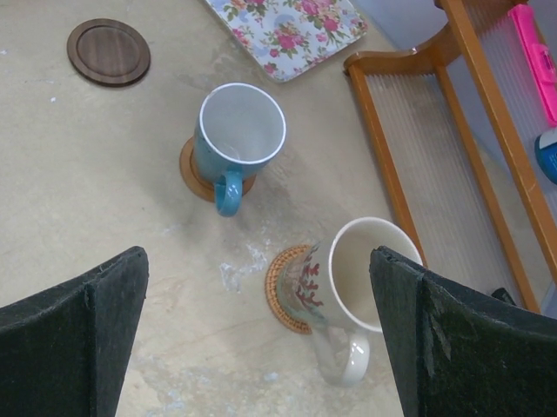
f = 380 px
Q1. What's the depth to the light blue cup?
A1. About 38.1 centimeters

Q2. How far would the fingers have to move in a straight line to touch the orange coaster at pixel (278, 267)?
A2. About 28.1 centimeters

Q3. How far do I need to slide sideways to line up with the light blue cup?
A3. 2.0 centimeters left

